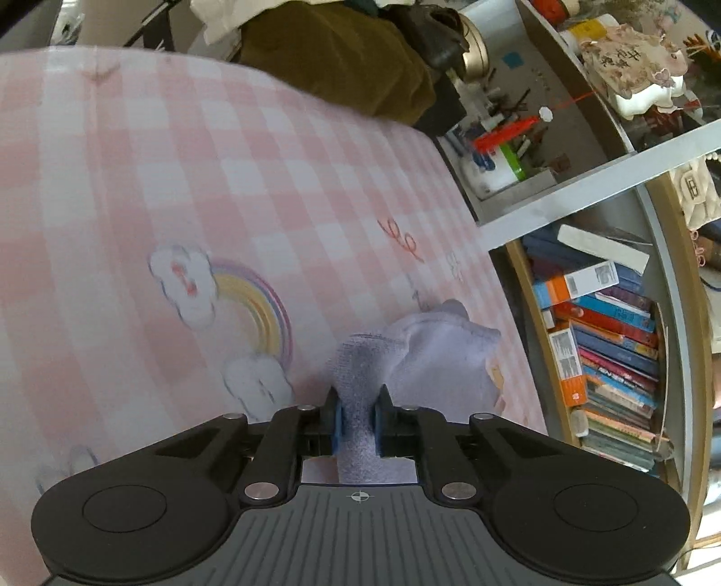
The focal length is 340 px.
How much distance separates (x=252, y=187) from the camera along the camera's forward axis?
0.178m

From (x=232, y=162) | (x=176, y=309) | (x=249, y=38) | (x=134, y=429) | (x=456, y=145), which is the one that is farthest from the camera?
(x=456, y=145)

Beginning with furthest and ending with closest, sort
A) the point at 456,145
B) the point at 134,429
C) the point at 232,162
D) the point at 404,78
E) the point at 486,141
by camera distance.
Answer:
1. the point at 456,145
2. the point at 486,141
3. the point at 404,78
4. the point at 232,162
5. the point at 134,429

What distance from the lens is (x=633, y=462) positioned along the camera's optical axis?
1.541 ft

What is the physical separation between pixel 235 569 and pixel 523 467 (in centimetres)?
6.1

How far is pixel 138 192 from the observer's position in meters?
0.124

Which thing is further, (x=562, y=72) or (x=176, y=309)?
(x=562, y=72)

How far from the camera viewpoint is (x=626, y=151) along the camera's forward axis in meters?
0.371

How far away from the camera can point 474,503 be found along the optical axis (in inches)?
2.18

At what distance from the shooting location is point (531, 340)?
590 millimetres

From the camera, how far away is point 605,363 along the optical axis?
48.0 cm

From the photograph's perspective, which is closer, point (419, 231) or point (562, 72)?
point (419, 231)

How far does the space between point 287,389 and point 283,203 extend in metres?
0.110

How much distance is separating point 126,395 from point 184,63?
0.686 feet

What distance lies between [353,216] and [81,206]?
184 mm

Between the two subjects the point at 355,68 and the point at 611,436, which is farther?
the point at 611,436

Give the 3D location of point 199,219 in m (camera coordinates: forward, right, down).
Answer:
(0.147, -0.079, -0.045)

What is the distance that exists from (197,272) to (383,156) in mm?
249

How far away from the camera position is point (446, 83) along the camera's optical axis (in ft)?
1.402

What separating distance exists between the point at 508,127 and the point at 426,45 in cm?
18.3

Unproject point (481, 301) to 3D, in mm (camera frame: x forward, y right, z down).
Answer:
(394, 147, -12)

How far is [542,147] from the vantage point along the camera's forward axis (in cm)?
60.6

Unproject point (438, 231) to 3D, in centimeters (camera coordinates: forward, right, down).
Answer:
(35.8, 8.5, -8.8)
